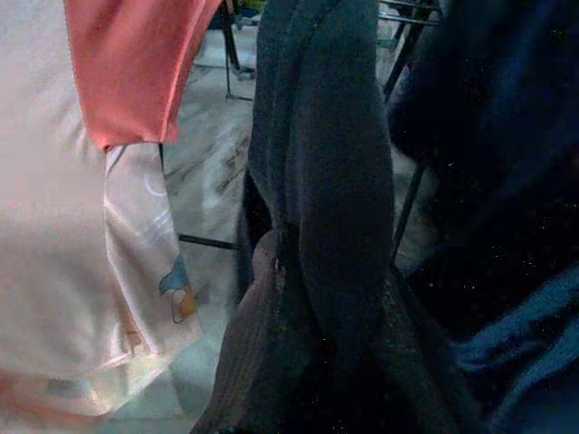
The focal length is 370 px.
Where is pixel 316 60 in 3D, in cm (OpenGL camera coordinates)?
(0.5, 2.7, -6.5)

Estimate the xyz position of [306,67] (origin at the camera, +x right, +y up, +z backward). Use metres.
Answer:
(0.003, 0.027, -0.067)

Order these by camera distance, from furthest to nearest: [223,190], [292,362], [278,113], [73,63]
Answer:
[223,190], [73,63], [278,113], [292,362]

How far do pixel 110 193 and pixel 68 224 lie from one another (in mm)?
49

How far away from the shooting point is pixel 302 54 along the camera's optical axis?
68 mm

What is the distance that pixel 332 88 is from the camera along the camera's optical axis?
0.063 metres

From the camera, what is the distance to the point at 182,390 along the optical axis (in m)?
0.726

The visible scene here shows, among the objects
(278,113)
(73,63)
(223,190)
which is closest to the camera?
(278,113)

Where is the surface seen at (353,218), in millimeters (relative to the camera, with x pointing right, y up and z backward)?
(10, -1, -59)

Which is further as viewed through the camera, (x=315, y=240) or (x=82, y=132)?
(x=82, y=132)

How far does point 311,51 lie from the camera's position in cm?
6.6

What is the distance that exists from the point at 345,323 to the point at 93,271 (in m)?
0.416

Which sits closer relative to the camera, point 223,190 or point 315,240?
point 315,240

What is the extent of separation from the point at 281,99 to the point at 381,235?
0.118 ft

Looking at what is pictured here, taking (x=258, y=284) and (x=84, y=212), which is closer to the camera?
(x=258, y=284)

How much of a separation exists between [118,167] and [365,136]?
367 millimetres

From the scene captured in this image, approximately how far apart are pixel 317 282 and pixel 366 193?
17 millimetres

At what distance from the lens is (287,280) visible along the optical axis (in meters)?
0.062

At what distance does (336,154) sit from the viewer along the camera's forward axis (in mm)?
61

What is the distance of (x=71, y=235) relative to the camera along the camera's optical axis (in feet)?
1.203

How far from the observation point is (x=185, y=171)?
1.097 meters

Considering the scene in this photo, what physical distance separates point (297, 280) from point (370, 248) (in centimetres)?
1.4

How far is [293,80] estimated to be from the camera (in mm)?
72
